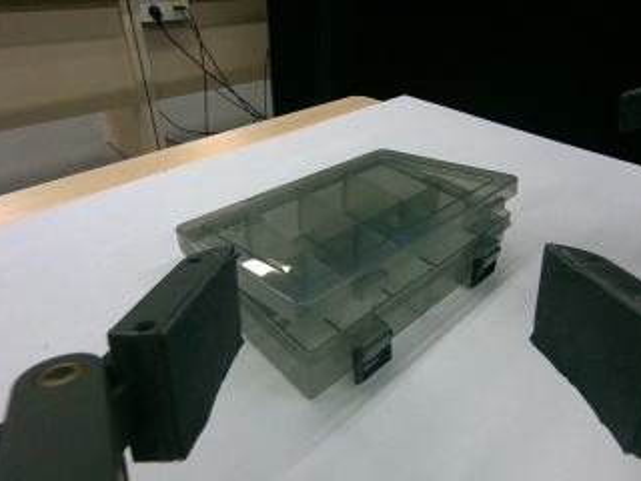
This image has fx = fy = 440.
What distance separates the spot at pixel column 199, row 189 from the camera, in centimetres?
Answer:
42.0
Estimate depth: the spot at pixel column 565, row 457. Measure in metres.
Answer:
0.202
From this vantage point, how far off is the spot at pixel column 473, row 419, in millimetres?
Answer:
220
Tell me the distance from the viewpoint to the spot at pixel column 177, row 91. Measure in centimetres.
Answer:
169.2
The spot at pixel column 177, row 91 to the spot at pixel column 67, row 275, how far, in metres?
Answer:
1.544
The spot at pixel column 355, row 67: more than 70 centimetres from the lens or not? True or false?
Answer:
True.
